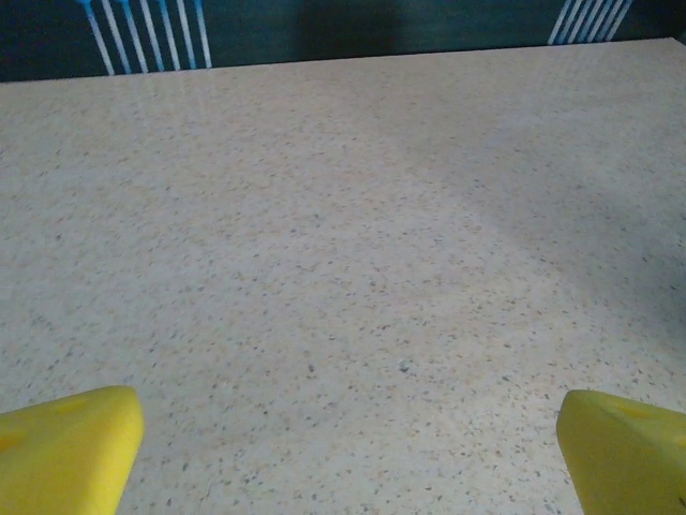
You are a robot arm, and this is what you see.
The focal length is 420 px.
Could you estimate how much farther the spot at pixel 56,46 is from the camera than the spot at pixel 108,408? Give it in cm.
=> Approximately 36.8 centimetres.
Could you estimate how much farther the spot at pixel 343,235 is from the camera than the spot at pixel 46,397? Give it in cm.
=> Approximately 10.1 centimetres.
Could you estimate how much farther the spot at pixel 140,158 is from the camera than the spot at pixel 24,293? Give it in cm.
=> Approximately 9.8 centimetres.
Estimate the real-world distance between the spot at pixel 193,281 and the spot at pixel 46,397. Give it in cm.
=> Approximately 11.7 centimetres.
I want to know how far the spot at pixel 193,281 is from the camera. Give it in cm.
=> Approximately 32.2 centimetres.
